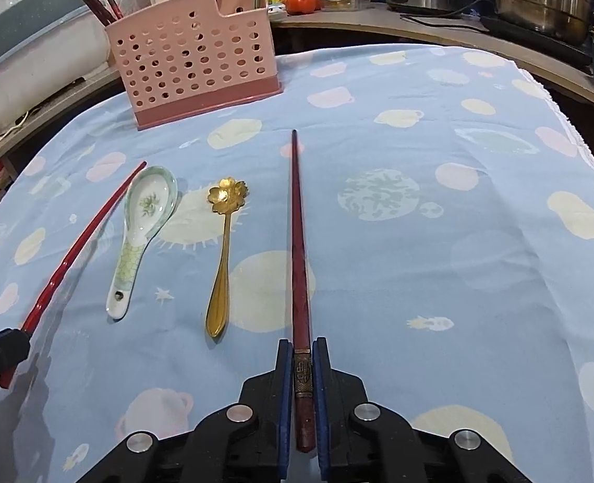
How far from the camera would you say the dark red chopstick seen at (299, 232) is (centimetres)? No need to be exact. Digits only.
18
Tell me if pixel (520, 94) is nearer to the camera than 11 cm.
no
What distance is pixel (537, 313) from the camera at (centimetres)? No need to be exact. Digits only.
12
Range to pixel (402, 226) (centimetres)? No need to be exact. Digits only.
18
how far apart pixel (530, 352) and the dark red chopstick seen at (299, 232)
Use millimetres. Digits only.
136
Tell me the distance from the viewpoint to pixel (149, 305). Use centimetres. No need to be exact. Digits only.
17
